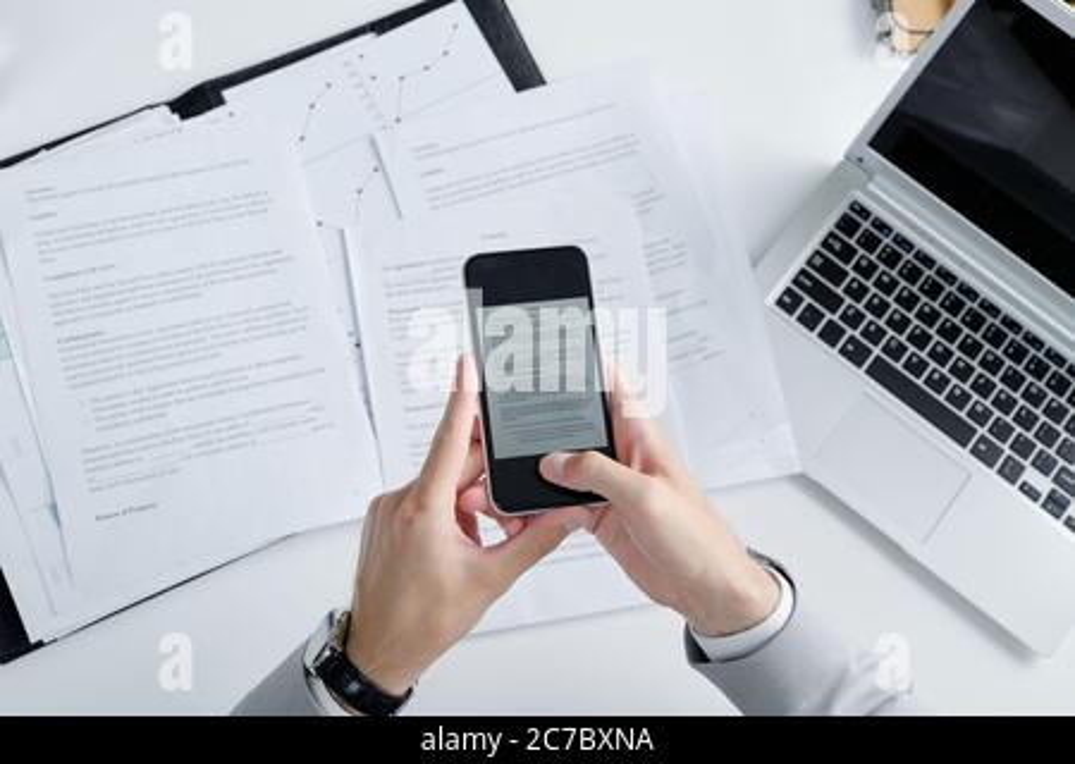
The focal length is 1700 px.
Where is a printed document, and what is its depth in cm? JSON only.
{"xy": [670, 230], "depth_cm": 108.0}
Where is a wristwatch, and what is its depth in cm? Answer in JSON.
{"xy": [345, 674], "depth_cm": 94.1}
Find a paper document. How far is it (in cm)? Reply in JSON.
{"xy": [435, 340], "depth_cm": 105.3}
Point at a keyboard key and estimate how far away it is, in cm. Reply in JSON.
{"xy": [920, 402], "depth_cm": 104.3}
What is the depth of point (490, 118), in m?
1.092
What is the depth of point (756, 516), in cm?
105.0
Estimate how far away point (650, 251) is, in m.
1.077
